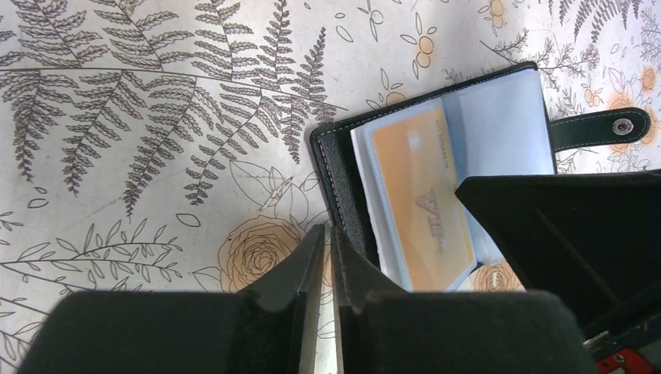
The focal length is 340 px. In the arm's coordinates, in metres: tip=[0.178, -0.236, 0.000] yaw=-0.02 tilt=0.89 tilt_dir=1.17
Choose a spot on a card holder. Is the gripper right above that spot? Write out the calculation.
Card holder: at (613, 126)
Spot straight below the gripper: (324, 231)
Gap right in the image ≈ 0.179 m
Gap up in the image ≈ 0.055 m
Image right, in the arm's axes = (cos(yaw), sin(yaw)) = (cos(-0.02), sin(-0.02)) = (1.000, -0.020)
Image up, in the arm's axes = (-sin(yaw), cos(yaw)) = (0.020, 1.000)
Move = gap right * image right + gap up * image up = 0.179 * (1.000, -0.020) + 0.055 * (0.020, 1.000) = (0.180, 0.051) m
Target = tip + move = (0.178, -0.236) + (0.180, 0.051) = (0.358, -0.185) m
Length of the move = sqrt(0.180^2 + 0.051^2) = 0.187 m
Lined up (within 0.02 m)? 0.187 >= 0.02, so no
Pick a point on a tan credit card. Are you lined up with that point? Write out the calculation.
Tan credit card: at (411, 143)
Spot straight below the gripper: (324, 231)
Gap right in the image ≈ 0.038 m
Gap up in the image ≈ 0.040 m
Image right, in the arm's axes = (cos(yaw), sin(yaw)) = (cos(-0.02), sin(-0.02)) = (1.000, -0.020)
Image up, in the arm's axes = (-sin(yaw), cos(yaw)) = (0.020, 1.000)
Move = gap right * image right + gap up * image up = 0.038 * (1.000, -0.020) + 0.040 * (0.020, 1.000) = (0.039, 0.039) m
Target = tip + move = (0.178, -0.236) + (0.039, 0.039) = (0.217, -0.197) m
Length of the move = sqrt(0.039^2 + 0.039^2) = 0.055 m
Lined up (within 0.02 m)? 0.055 >= 0.02, so no
